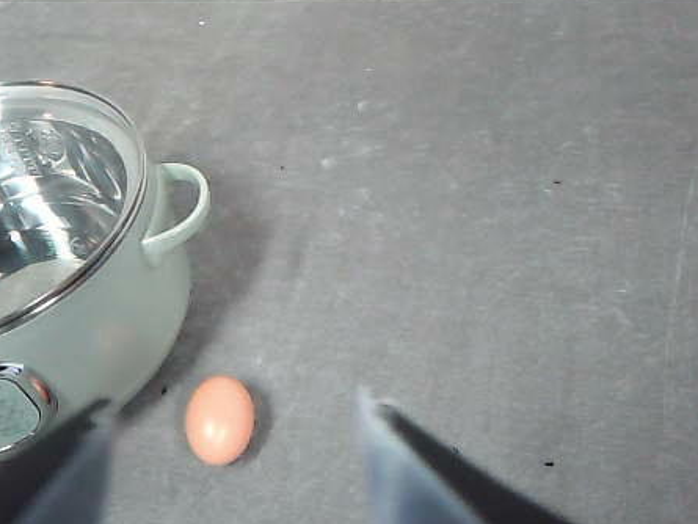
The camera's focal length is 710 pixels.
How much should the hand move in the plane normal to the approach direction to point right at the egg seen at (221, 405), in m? left by 0.016, then down by 0.156
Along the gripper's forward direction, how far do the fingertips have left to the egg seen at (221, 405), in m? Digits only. 0.257
